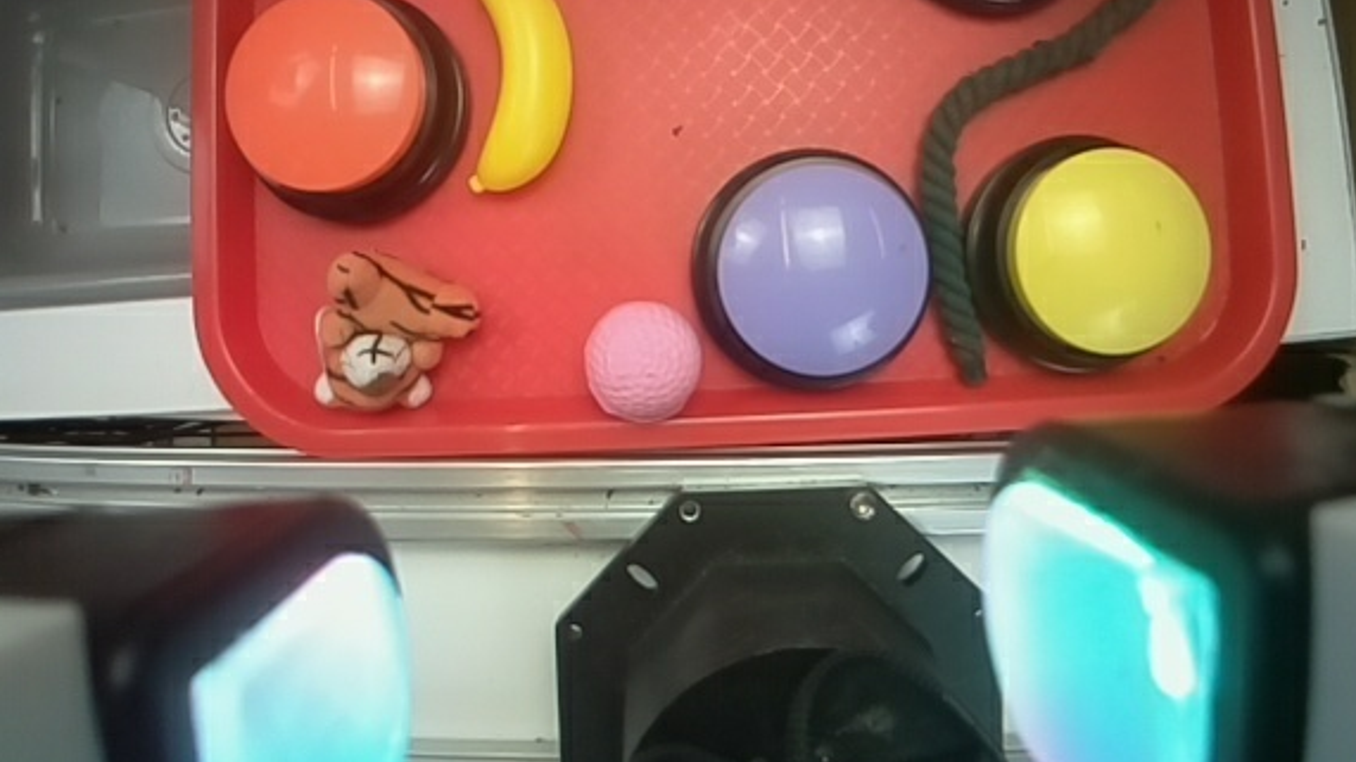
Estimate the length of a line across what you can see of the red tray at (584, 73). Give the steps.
Actual size: about 42.0 cm
Opposite edges: (195, 73), (1276, 73)
Size in pixels = 1276 - 195 = 1081 px
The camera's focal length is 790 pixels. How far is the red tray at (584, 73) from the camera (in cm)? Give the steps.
Depth = focal length * actual size / size in pixels = 790 * 42.0 / 1081 = 30.7 cm
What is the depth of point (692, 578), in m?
0.264
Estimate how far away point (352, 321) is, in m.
0.268
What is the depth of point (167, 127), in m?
0.299
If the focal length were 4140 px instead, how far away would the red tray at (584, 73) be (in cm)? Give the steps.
Depth = focal length * actual size / size in pixels = 4140 * 42.0 / 1081 = 160.9 cm
